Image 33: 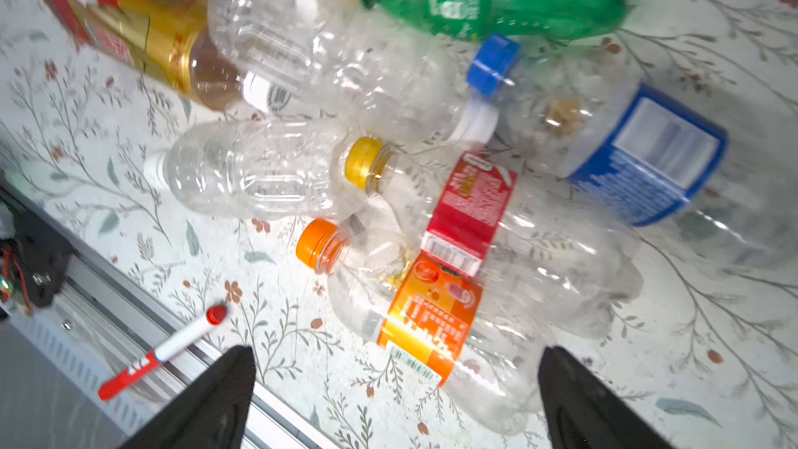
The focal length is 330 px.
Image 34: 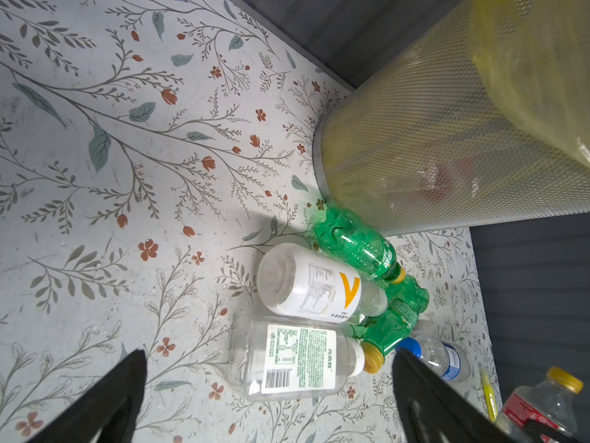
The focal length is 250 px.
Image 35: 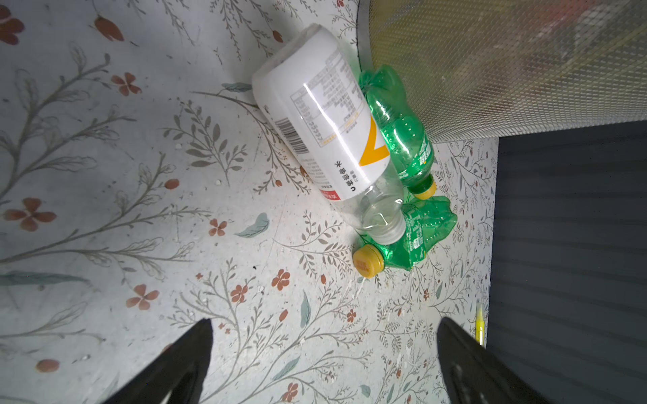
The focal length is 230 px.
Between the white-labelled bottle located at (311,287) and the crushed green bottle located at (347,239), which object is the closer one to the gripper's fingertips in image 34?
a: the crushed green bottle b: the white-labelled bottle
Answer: b
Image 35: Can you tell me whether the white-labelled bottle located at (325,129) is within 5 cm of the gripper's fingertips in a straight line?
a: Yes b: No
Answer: b
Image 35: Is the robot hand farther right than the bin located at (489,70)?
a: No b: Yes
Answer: a
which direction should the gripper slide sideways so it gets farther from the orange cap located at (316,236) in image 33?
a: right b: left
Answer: a
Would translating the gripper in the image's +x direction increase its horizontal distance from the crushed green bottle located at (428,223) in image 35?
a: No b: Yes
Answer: a
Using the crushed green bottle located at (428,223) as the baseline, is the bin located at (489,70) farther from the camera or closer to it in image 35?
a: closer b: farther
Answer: a
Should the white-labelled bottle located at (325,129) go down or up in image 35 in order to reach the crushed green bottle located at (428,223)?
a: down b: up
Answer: a
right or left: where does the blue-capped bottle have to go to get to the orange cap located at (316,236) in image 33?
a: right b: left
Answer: b
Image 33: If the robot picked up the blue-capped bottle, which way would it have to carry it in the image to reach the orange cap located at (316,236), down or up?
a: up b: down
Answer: b
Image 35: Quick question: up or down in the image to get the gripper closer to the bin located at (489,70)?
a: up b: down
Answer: a
